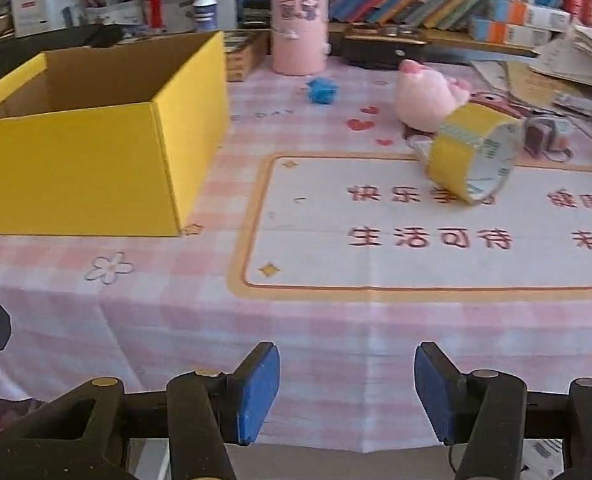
<question>In terms of distance to the camera, which is greater: the yellow tape roll located at (x=472, y=162) or the pink plush pig located at (x=427, y=95)?</question>
<answer>The pink plush pig.</answer>
<question>Is the distance from the camera to pixel (x=480, y=19) smaller than the distance from the camera to the printed mat located at (x=487, y=251)?</question>
<answer>No.</answer>
<question>the depth at the open yellow cardboard box located at (x=83, y=150)?</question>
<answer>33.3cm.</answer>
<question>Need depth of pixel (x=99, y=99) from the camera.</question>
<answer>52.2cm.</answer>
<question>How much depth separates pixel (x=485, y=324) from pixel (x=402, y=50)?</question>
<answer>38.4cm.</answer>
